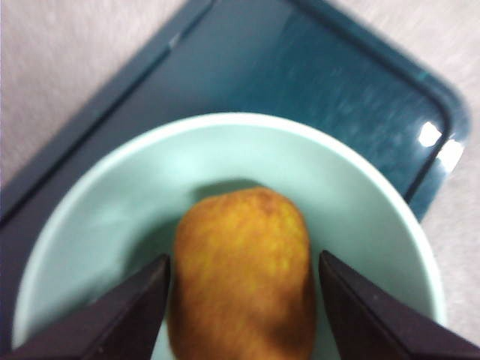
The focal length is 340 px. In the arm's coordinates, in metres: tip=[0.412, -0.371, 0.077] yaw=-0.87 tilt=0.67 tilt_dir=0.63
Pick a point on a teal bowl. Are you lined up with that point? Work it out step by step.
Teal bowl: at (117, 217)
Where the gripper would land if lowered straight down: (248, 262)
Error right in the picture ~ -0.048 m
Error up in the picture ~ 0.016 m
Picture right, in the arm's axes = (cos(yaw), sin(yaw)) = (cos(-0.87), sin(-0.87)) = (0.645, -0.764)
Picture up, in the arm's axes = (-sin(yaw), cos(yaw)) = (0.764, 0.645)
Move = error right * picture right + error up * picture up = -0.048 * (0.645, -0.764) + 0.016 * (0.764, 0.645) = (-0.019, 0.047) m
Goal = tip + move = (0.412, -0.371) + (-0.019, 0.047) = (0.393, -0.324) m
Length of the move = sqrt((-0.019)**2 + 0.047**2) = 0.051 m
Lined up (within 0.02 m)? 0.051 >= 0.02, so no
